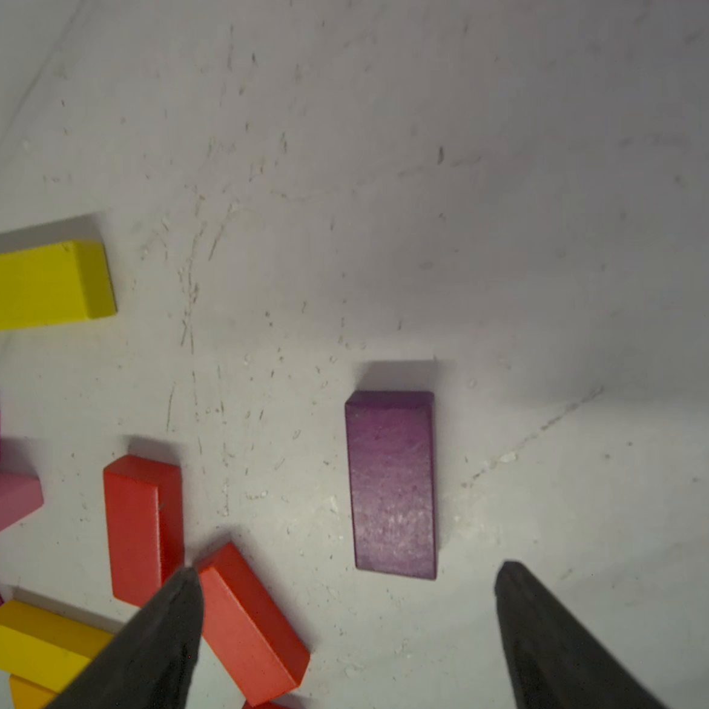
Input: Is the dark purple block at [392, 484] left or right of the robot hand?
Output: right
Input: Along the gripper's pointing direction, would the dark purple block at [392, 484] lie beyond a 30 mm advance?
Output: yes
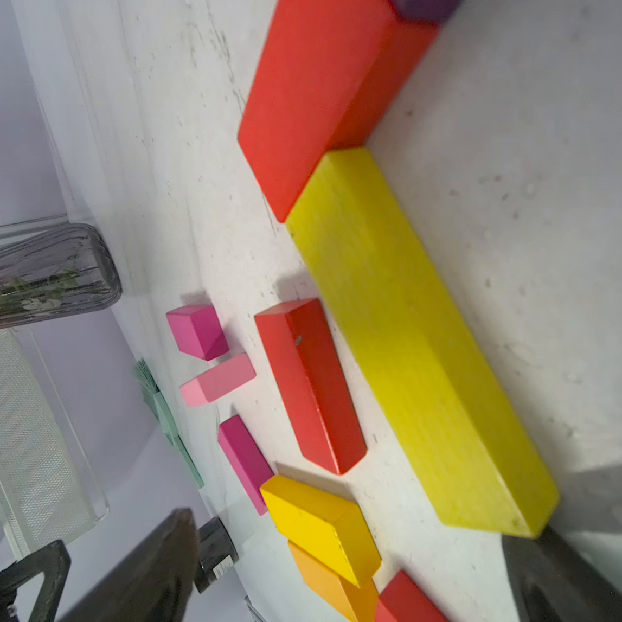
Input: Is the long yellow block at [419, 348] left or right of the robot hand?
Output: right
